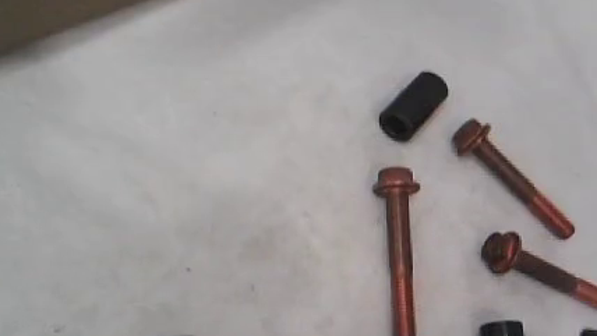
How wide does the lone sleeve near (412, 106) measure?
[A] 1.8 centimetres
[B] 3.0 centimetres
A
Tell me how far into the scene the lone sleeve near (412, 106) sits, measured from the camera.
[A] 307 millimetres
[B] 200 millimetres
A
